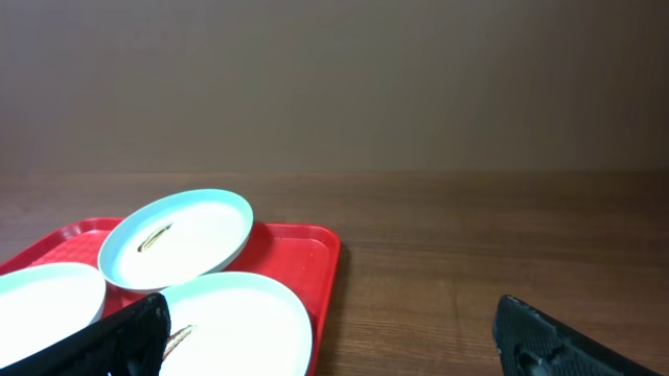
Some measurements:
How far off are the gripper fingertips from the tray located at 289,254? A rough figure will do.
13 inches

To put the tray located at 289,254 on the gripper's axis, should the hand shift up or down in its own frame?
down

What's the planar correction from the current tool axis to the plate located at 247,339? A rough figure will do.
3 inches left and 7 inches down

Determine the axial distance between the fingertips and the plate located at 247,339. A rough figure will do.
6 inches

